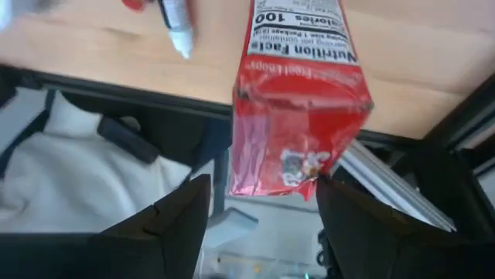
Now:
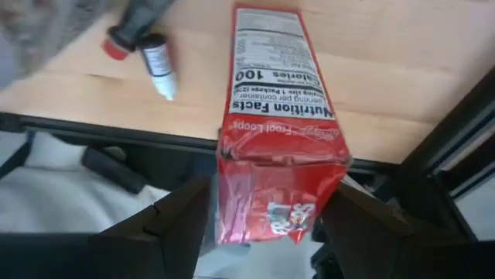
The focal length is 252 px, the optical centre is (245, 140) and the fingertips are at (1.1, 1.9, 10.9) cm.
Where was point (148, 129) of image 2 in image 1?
[163, 90]
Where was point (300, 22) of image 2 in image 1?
out of view
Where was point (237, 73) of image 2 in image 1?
[257, 15]
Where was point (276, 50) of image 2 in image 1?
out of view
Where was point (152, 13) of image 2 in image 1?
out of view
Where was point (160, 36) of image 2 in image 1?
out of view
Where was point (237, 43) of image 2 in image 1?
out of view
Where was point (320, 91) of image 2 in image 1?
[345, 37]
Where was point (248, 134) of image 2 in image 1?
[266, 75]
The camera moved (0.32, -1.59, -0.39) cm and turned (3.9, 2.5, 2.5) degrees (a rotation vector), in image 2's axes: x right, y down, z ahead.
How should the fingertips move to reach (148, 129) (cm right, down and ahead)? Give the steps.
In image 1: (163, 90)
Lens distortion: small
Corrected for the turn = (163, 90) rotated by (-3.9, -2.5, -2.5) degrees = (150, 111)
Disparity in y = 111 - 129 = -18 px
Pixels from centre = 111 - 140 = -29 px
Depth = (focal length × move down - pixels from centre × move ahead) / disparity = (252 × (-1.59) - (-29) × (-0.39)) / (-18) = (-400.68 - 11.31) / (-18) = -411.99 / (-18) = 22.9 cm
Right of the camera = (x - centre x) × depth / focal length = (148 - 245) × 22.9 / 252 = -8.8 cm
Down from the camera = (y - centre y) × depth / focal length = (129 - 140) × 22.9 / 252 = -1.0 cm
Offset = (right, down, depth) - fingertips = (-8.8, -1.0, 22.9) - (1.1, 1.9, 10.9) = (-9.9, -2.9, 12.0) cm
Would closing now pinch that exact spot? no
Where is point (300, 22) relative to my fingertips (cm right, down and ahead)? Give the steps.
In image 1: out of view, so can't triangulate
Estimated depth ≈ 14.2 cm
Right of the camera = (x - centre x) × depth / focal length = (300 - 245) × 14.2 / 252 = 3.1 cm
Down from the camera = (y - centre y) × depth / focal length = (22 - 140) × 14.2 / 252 = -6.6 cm
Offset = (right, down, depth) - fingertips = (3.1, -6.6, 14.2) - (1.1, 1.9, 10.9) = (2.0, -8.5, 3.3) cm
Would closing now pinch that exact spot? no
